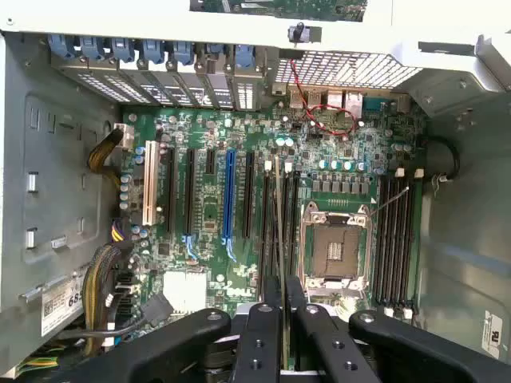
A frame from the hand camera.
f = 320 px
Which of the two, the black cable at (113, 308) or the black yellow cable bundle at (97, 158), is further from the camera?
black cable

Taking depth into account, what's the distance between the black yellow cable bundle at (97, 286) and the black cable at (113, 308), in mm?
75

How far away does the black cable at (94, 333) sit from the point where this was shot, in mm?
256

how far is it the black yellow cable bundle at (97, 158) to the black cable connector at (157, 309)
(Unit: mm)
140

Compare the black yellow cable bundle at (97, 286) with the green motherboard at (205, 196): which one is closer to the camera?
black yellow cable bundle

